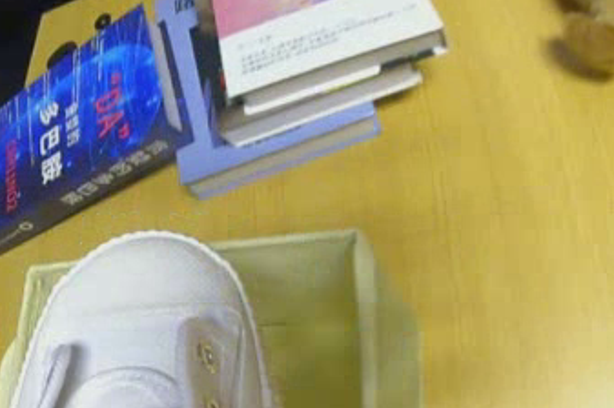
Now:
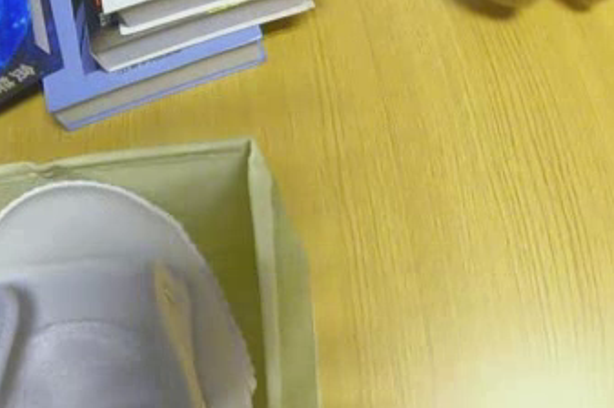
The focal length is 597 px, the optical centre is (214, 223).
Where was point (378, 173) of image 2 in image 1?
[486, 239]
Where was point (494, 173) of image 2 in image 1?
[594, 236]
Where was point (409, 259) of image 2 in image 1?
[512, 320]
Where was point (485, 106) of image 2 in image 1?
[586, 169]
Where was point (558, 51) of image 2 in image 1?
out of view
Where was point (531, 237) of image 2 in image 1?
out of view
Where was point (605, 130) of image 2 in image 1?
out of view
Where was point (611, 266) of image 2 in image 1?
out of view
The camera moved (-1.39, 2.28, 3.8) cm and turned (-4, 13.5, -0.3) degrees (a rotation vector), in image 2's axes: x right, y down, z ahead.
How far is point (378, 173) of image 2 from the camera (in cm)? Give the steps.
Same point in image 1: (486, 239)
Lens distortion: too large to triangulate
Estimated depth ≈ 38.6 cm
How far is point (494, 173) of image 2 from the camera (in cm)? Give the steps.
Same point in image 1: (594, 236)
Lens distortion: too large to triangulate
Estimated depth ≈ 36.5 cm
